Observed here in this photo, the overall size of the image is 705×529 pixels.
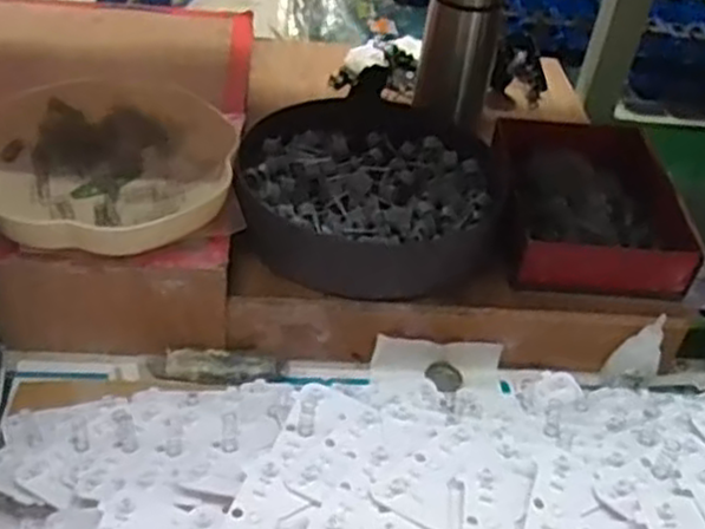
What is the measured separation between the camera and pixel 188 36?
85.1 centimetres

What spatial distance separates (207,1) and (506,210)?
2.286 feet

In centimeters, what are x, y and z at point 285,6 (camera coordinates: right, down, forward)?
(-9.2, -35.2, 115.8)

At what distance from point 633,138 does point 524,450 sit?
0.362 metres

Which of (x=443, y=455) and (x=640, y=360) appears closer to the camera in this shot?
(x=443, y=455)

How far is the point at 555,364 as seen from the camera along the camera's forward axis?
669 millimetres

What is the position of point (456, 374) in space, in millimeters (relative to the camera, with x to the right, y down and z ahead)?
(79, 85, 656)

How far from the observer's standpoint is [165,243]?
59.3 centimetres

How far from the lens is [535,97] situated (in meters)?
0.895

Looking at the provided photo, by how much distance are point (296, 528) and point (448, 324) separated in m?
0.251

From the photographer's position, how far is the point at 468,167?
2.366 ft

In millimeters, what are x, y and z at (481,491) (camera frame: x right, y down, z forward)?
(68, 120, 452)

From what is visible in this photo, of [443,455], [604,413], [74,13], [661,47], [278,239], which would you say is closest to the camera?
[443,455]

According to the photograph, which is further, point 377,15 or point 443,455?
point 377,15

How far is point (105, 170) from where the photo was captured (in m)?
0.652

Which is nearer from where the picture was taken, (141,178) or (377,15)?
(141,178)

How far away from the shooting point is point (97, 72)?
802mm

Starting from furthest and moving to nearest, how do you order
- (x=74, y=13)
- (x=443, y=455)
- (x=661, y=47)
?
(x=661, y=47)
(x=74, y=13)
(x=443, y=455)

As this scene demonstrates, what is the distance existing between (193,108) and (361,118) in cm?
15.7

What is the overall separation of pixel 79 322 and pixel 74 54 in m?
0.321

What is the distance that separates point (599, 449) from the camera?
0.499 metres

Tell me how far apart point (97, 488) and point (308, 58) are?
1.914ft

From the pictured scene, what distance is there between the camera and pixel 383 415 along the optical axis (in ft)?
1.682
